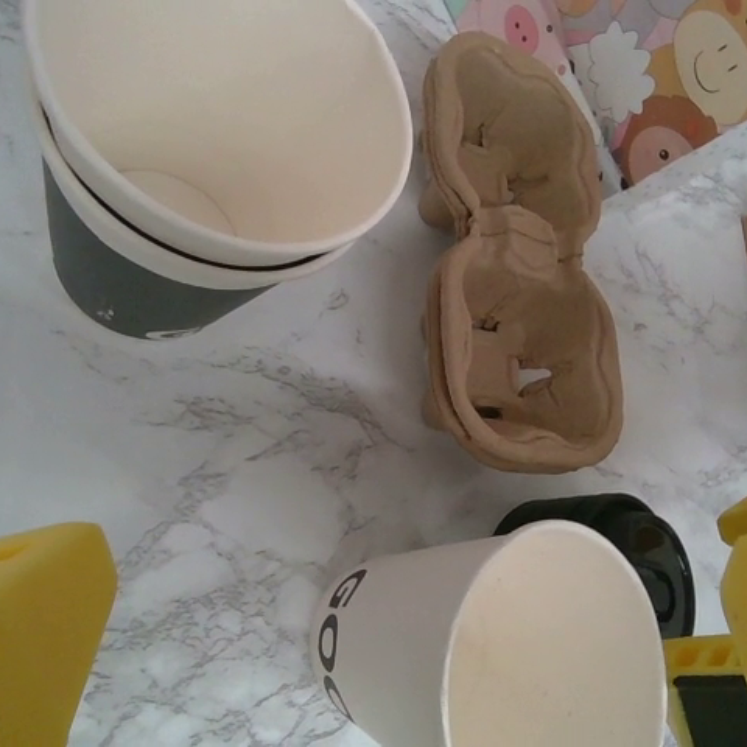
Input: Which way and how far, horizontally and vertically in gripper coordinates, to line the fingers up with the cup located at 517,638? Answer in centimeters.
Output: Aligning the claw with the cup located at 517,638 in gripper coordinates takes 3.8cm to the right and 13.4cm down.
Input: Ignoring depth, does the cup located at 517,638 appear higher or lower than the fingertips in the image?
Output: In the image, the cup located at 517,638 appears lower than the fingertips.
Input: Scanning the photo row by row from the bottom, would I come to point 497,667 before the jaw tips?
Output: Yes.
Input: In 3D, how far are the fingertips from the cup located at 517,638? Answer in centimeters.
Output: The fingertips are 16.3cm from the cup located at 517,638.
